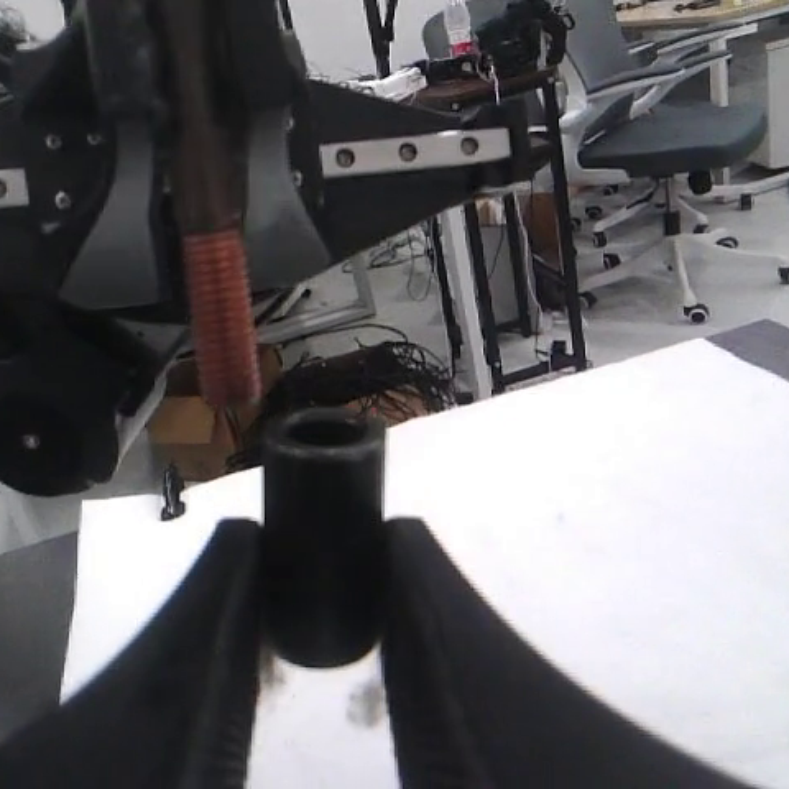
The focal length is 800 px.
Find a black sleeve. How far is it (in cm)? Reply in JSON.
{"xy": [322, 549], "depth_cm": 11.1}
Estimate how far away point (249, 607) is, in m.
0.099
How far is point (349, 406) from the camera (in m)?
2.107
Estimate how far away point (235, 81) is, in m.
0.111
